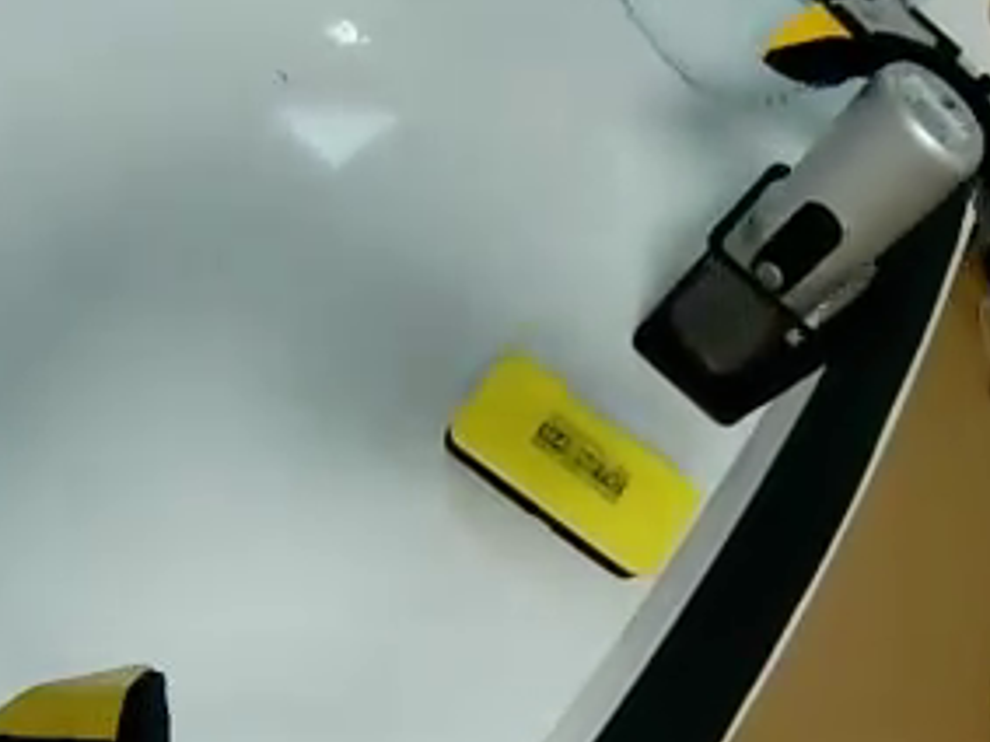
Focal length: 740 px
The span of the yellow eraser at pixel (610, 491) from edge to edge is 5 cm.
